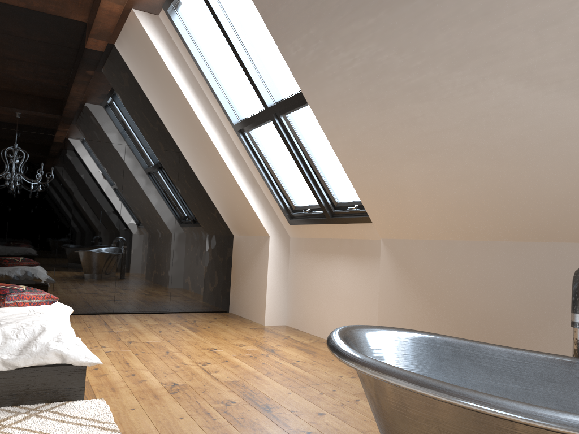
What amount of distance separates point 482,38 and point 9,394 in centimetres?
290

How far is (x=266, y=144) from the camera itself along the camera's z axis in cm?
507

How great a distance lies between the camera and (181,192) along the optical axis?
20.7ft

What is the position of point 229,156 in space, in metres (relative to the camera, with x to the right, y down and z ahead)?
(-0.65, -0.65, 5.45)

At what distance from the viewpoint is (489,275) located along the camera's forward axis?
2.97 metres

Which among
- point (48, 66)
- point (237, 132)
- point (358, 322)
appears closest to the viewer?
point (358, 322)

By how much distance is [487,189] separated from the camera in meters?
2.76

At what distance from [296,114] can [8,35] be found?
3.48m

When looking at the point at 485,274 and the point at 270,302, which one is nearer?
the point at 485,274

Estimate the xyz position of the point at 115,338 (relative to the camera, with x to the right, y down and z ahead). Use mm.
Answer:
(-1544, 1082, 4453)

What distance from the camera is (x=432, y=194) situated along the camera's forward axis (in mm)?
3139

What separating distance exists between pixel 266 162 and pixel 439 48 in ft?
9.80

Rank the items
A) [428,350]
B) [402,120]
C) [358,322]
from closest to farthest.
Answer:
1. [428,350]
2. [402,120]
3. [358,322]

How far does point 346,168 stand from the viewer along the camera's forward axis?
370cm

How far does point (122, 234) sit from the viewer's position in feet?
19.5

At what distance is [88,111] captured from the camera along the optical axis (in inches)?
229

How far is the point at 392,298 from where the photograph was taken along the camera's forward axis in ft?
12.2

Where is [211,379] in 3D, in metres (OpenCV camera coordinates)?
(-0.51, 1.07, 3.31)

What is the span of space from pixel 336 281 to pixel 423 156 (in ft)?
7.01

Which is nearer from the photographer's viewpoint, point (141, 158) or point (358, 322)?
point (358, 322)

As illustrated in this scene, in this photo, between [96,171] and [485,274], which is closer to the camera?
[485,274]

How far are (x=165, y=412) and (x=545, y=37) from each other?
252cm

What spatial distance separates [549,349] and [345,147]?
70.9 inches
